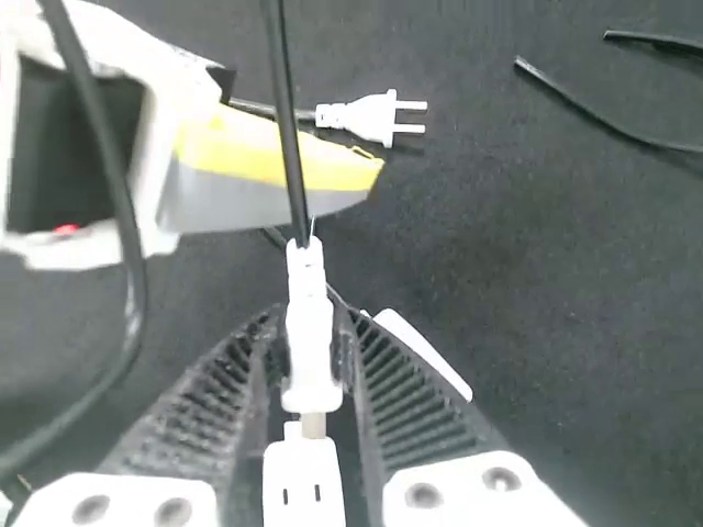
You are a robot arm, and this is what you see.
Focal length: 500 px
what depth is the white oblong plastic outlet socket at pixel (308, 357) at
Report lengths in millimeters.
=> 122
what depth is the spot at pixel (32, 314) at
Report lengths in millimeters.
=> 223
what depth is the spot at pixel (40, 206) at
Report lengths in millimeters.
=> 106
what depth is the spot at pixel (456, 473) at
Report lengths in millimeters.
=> 77
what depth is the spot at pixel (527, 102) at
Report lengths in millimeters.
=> 248
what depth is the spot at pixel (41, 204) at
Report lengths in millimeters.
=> 106
